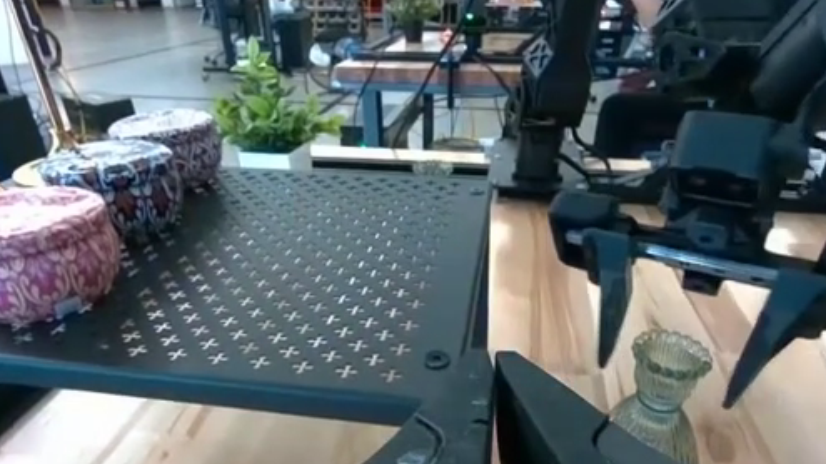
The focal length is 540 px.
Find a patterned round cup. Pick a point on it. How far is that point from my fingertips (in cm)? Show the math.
Where the fingertips would meet: at (494, 388), depth ≈ 11.0 cm
Patterned round cup: at (182, 127), depth ≈ 32.3 cm
Ahead = object depth - fingertip depth = 32.3 - 11.0 = 21.3 cm
Right of the fingertips ≈ -16.8 cm
Down from the fingertips ≈ -11.9 cm
Straight-line distance = sqrt(ahead^2 + right^2 + down^2) = sqrt(21.3^2 + (-16.8)^2 + (-11.9)^2) = 29.6 cm
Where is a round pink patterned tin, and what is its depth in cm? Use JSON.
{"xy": [24, 244], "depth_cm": 20.0}
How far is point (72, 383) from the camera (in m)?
0.20
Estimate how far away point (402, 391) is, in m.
0.19
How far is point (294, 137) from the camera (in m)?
0.63
